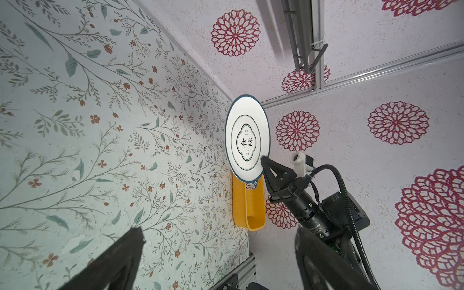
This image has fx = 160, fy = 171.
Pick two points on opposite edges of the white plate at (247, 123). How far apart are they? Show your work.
Real size: about 17.7 cm
Edge pixels: (247, 95), (247, 182)
Size in pixels = 182 - 95 = 87 px
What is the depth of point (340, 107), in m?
0.76
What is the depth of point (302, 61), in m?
0.54
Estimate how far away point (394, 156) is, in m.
0.63
